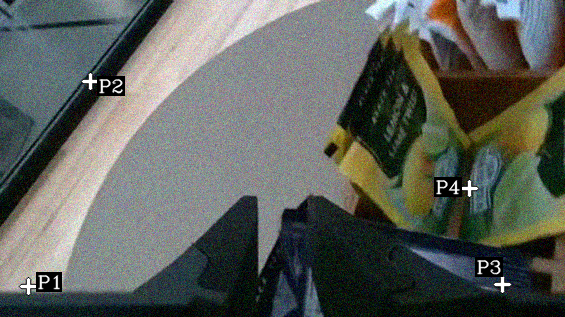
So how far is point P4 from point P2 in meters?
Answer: 0.366 m.
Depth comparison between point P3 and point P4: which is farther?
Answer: Point P4.
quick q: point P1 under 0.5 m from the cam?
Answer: Yes.
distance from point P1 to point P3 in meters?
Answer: 0.298 m.
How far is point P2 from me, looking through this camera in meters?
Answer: 0.395 m.
